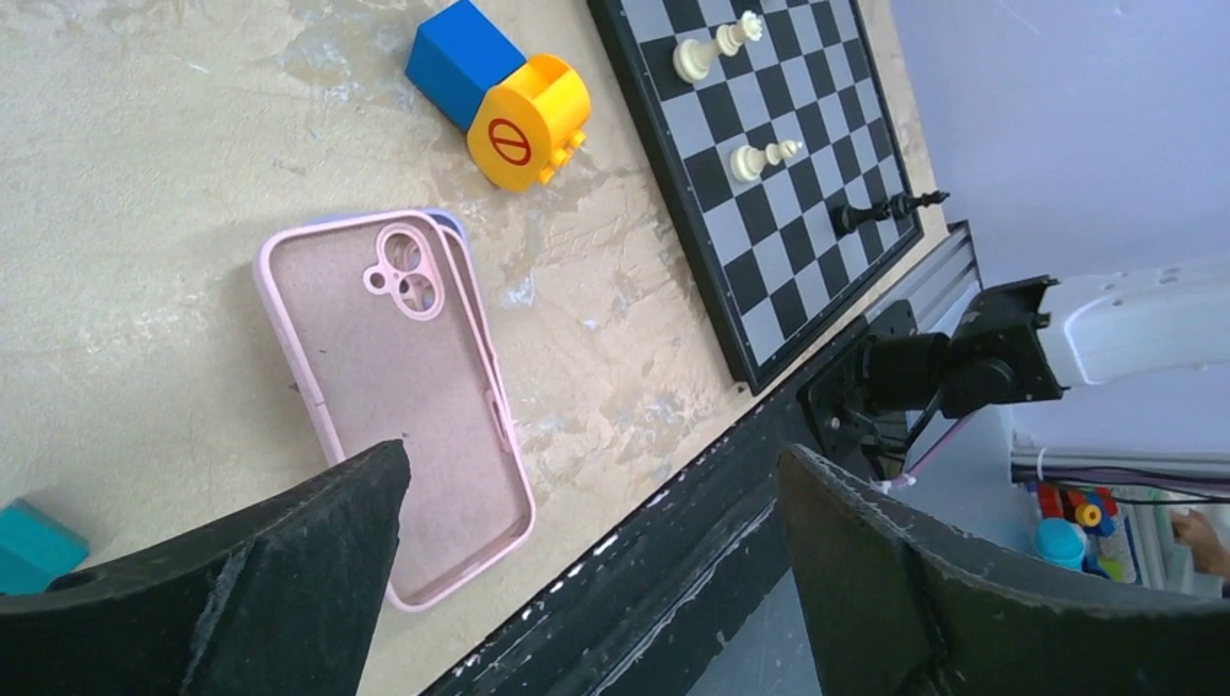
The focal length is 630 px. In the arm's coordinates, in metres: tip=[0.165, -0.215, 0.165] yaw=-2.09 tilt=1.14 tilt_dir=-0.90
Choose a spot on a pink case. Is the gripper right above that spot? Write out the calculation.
Pink case: at (364, 279)
Going straight down, the gripper lands at: (370, 452)
Gap right in the picture: about -0.015 m
Gap up in the picture: about 0.069 m
Picture right, in the arm's axes = (cos(yaw), sin(yaw)) = (cos(-2.09), sin(-2.09)) = (-0.496, -0.868)
Picture up, in the arm's axes = (-sin(yaw), cos(yaw)) = (0.868, -0.496)
Move = gap right * picture right + gap up * picture up = -0.015 * (-0.496, -0.868) + 0.069 * (0.868, -0.496) = (0.067, -0.021) m
Goal = tip + move = (0.165, -0.215) + (0.067, -0.021) = (0.232, -0.236) m
Length of the move = sqrt(0.067^2 + (-0.021)^2) = 0.070 m
Lined up (within 0.02 m)? 0.070 >= 0.02, so no
